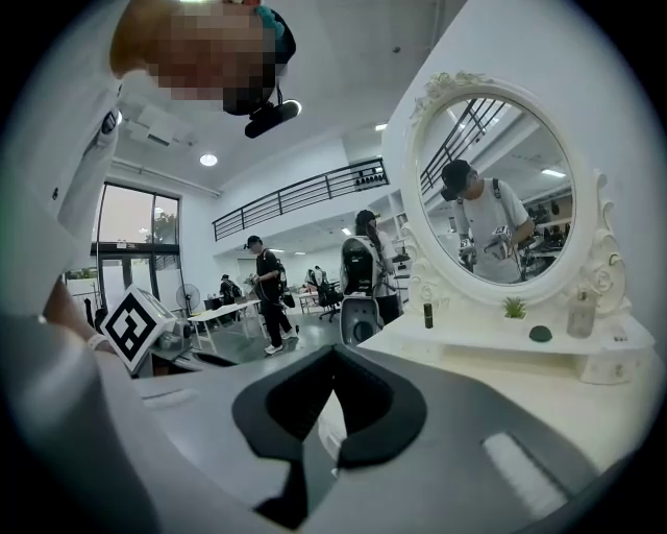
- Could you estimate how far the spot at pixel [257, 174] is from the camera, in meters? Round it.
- About 4.67 m from the camera.
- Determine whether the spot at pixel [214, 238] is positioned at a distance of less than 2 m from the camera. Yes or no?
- no
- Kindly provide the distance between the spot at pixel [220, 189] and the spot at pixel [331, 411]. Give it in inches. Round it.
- Estimated: 288 in.
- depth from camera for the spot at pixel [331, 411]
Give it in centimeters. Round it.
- Roughly 29 cm.
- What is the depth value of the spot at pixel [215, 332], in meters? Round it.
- Around 3.27 m.
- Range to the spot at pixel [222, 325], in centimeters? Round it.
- The depth is 346 cm.
